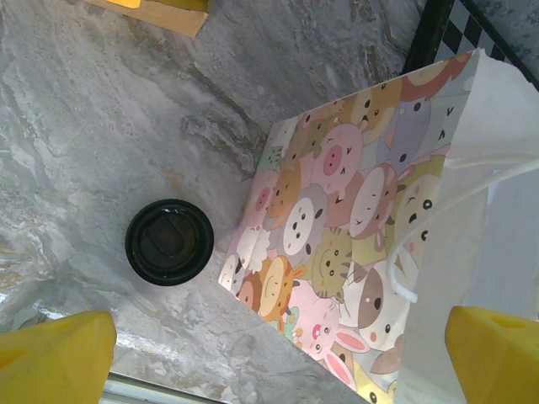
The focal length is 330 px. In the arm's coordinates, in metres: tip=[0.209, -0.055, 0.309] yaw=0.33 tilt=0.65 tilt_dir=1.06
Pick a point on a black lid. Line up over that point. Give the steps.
Black lid: pixel (169, 236)
Where the gripper would land: (144, 229)
Offset right in the image: about 0.026 m
Offset up in the image: about -0.009 m
Image right, in the arm's axes = (cos(yaw), sin(yaw)) = (cos(0.33), sin(0.33)) = (0.946, 0.324)
Image up, in the arm's axes = (-sin(yaw), cos(yaw)) = (-0.324, 0.946)
Move = offset right * image right + offset up * image up = 0.026 * (0.946, 0.324) + (-0.009) * (-0.324, 0.946) = (0.028, 0.000) m
New position = tip + move = (0.209, -0.055) + (0.028, 0.000) = (0.237, -0.055) m
Length of the move = sqrt(0.028^2 + 0.000^2) = 0.028 m
Lined up before moving (within 0.02 m)? 0.028 >= 0.02, so no
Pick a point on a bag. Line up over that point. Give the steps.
Bag: pixel (330, 252)
Where the gripper would land: (144, 229)
Offset right in the image: about 0.106 m
Offset up in the image: about -0.006 m
Image right, in the arm's axes = (cos(yaw), sin(yaw)) = (cos(0.33), sin(0.33)) = (0.946, 0.324)
Image up, in the arm's axes = (-sin(yaw), cos(yaw)) = (-0.324, 0.946)
Move = offset right * image right + offset up * image up = 0.106 * (0.946, 0.324) + (-0.006) * (-0.324, 0.946) = (0.102, 0.029) m
New position = tip + move = (0.209, -0.055) + (0.102, 0.029) = (0.311, -0.026) m
Length of the move = sqrt(0.102^2 + 0.029^2) = 0.106 m
Lined up before moving (within 0.02 m)? 0.106 >= 0.02, so no
